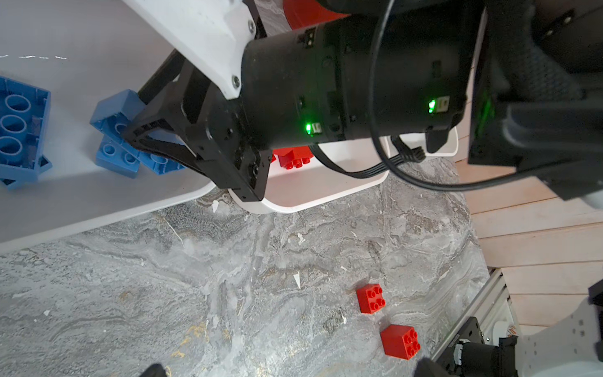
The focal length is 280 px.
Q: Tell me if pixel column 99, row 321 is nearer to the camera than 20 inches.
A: Yes
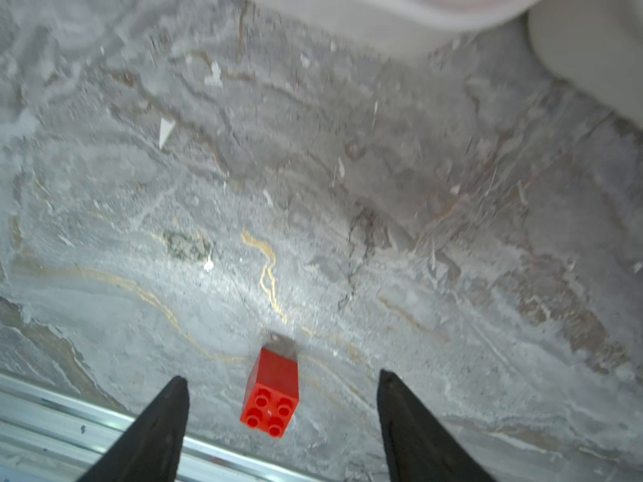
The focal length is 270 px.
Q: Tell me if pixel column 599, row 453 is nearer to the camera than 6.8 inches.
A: No
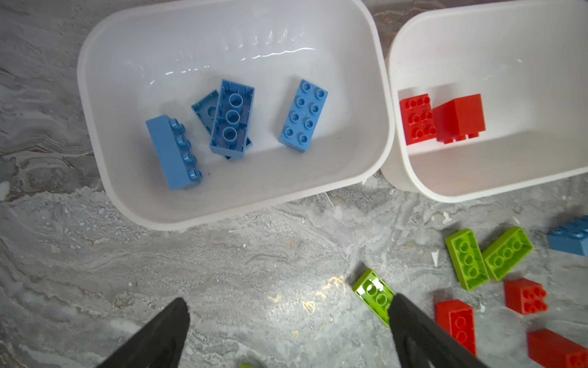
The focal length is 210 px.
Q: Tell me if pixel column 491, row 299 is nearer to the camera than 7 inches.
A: No
